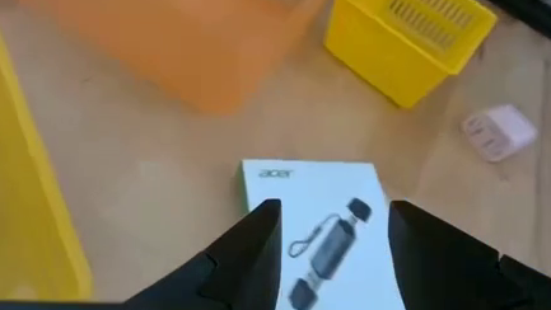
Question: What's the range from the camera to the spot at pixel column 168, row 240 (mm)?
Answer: 204

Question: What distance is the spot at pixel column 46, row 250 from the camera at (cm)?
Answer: 15.7

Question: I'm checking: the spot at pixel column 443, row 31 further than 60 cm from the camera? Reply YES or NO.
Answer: NO.

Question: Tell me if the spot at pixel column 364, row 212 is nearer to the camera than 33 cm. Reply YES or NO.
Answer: YES.

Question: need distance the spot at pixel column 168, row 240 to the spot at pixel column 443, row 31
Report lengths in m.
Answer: 0.342

